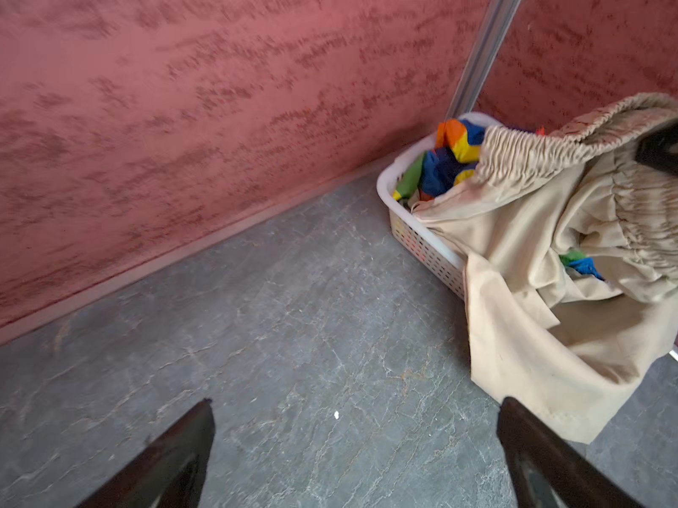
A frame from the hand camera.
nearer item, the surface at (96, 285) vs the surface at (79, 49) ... the surface at (79, 49)
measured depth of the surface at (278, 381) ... 13.9 inches
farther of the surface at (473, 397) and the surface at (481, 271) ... the surface at (473, 397)
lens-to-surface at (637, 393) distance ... 14.2 inches
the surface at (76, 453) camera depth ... 12.3 inches
